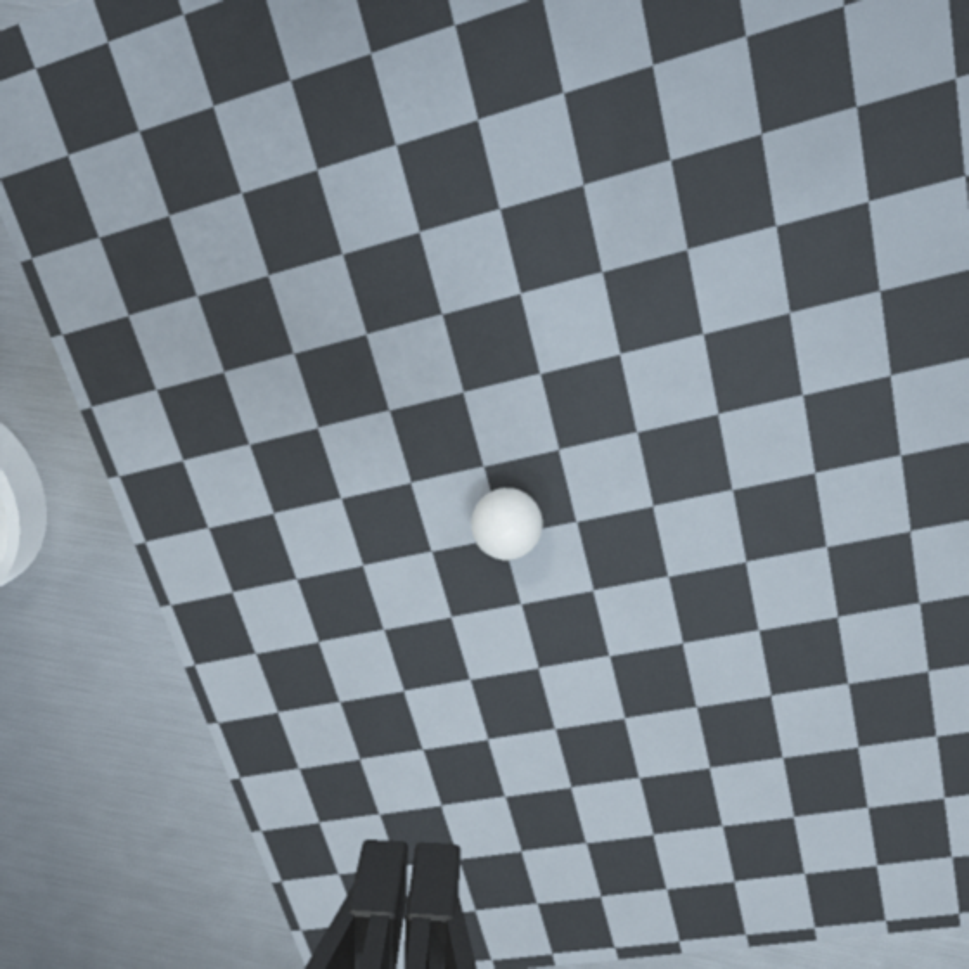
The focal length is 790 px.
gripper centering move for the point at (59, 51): 0.146 m left, then 0.155 m up
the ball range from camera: 0.290 m
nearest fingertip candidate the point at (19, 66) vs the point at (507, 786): The point at (507, 786)
